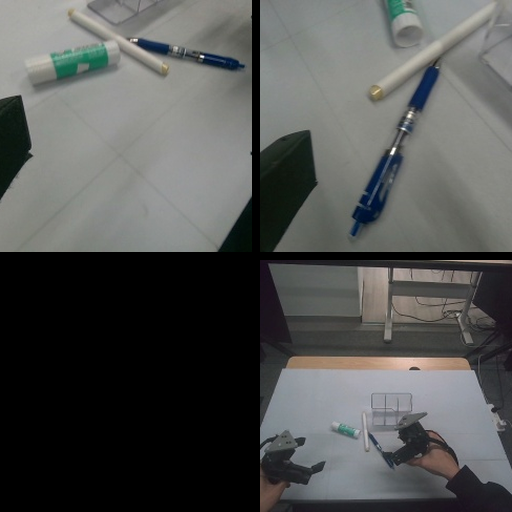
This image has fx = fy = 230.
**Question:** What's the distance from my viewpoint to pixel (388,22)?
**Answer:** Roughly 218 mm.

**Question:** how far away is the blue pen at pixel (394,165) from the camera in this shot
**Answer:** Looks like 153 mm.

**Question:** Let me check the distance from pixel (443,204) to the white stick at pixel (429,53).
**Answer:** It's about 119 mm.

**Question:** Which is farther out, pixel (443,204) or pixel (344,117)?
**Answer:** My answer is pixel (344,117).

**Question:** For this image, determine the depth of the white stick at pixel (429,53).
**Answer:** Estimated at 187 mm.

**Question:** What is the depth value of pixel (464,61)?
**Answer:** Approximately 189 mm.

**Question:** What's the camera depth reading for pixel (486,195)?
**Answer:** It's roughly 145 mm from the lens.

